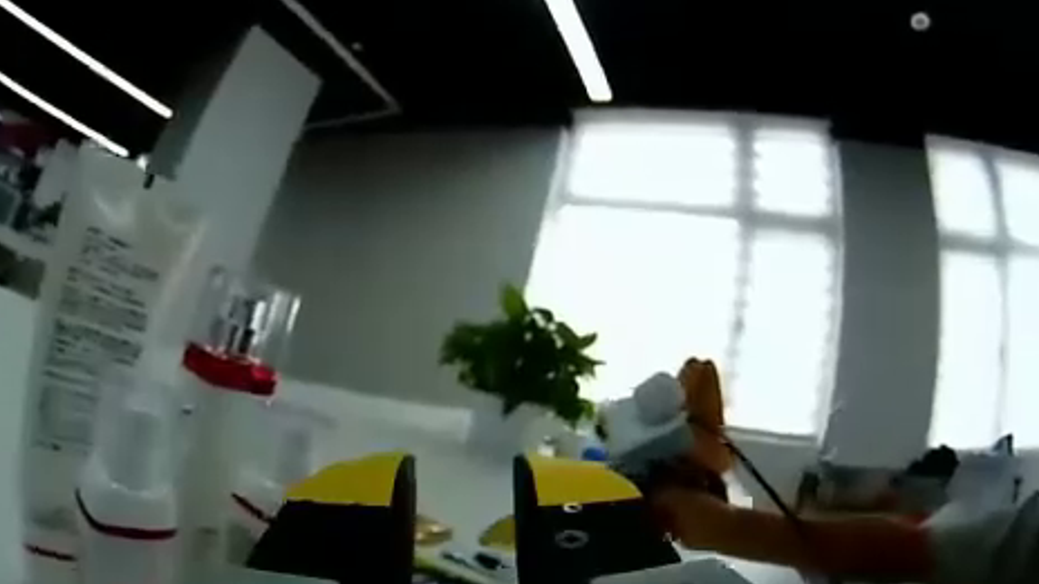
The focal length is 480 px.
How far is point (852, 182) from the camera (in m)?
1.95
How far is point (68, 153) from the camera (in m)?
3.57
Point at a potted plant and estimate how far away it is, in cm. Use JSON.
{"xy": [527, 361], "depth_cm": 95.6}
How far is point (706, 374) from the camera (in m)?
1.17
